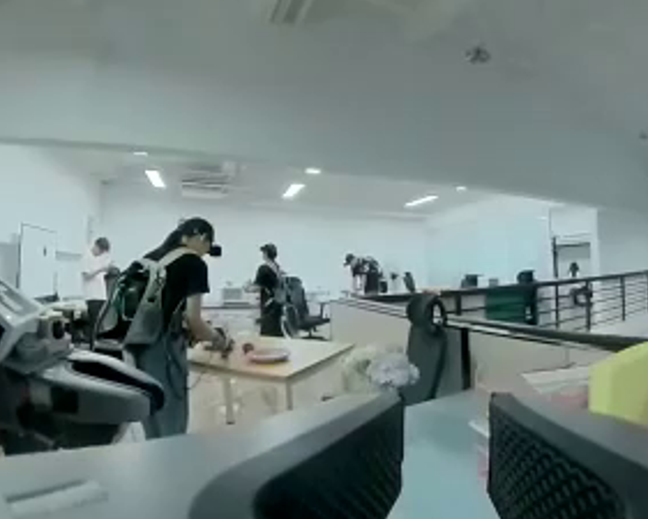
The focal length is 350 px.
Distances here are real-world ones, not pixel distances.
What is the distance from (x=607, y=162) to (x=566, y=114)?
1205 millimetres

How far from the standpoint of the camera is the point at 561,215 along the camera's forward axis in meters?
4.916

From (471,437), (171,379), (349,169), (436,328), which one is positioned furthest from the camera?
(349,169)

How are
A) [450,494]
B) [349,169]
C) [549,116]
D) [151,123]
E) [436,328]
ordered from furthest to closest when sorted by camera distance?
[549,116] > [349,169] > [151,123] > [436,328] > [450,494]

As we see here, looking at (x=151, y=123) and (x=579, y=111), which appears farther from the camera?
(x=579, y=111)

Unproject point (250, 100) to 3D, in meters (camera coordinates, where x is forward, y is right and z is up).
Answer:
(2.857, -0.668, 1.301)

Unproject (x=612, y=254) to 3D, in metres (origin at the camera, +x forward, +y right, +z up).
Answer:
(4.632, 4.876, -0.015)

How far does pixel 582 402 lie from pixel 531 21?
342.4cm

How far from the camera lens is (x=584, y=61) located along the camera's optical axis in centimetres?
264.5

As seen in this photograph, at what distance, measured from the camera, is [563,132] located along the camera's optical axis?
364.5 cm

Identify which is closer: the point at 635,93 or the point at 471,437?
the point at 471,437

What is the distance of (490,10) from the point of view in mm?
2420

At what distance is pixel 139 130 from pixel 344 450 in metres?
3.141

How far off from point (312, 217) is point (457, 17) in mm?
4324

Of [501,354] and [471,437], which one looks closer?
[471,437]

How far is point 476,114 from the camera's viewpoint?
3.319m

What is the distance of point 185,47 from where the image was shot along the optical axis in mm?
2713

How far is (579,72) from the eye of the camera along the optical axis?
2844mm

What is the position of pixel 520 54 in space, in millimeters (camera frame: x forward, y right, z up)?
(2869, 1928, 2182)

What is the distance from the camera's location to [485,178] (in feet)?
11.244

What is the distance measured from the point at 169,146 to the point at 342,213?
3.846 metres

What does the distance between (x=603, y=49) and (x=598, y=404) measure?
3854 mm

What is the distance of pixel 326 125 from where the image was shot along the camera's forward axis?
3018mm
